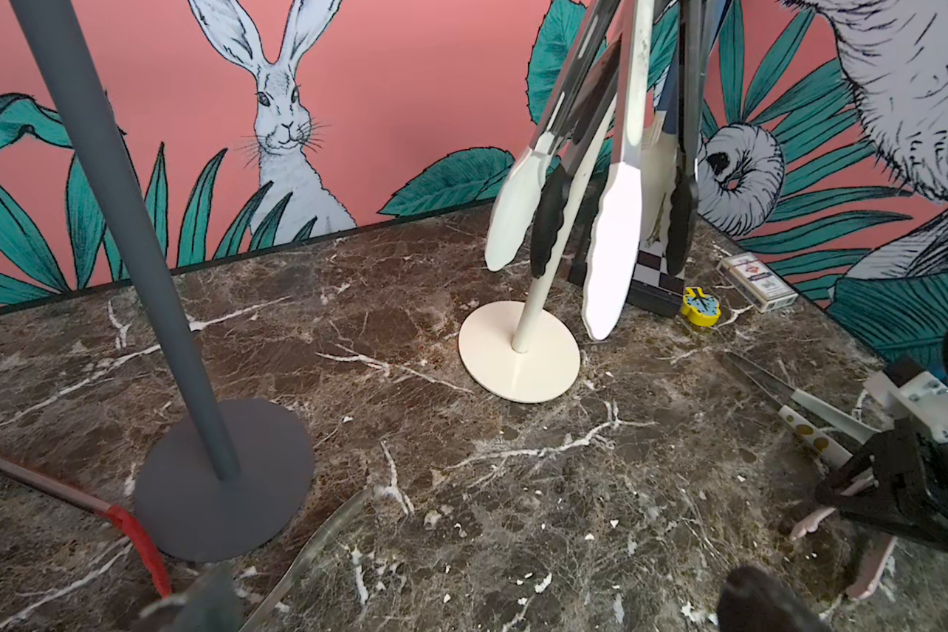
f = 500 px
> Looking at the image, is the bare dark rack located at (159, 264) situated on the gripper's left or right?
left
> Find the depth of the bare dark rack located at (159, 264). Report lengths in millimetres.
276 mm
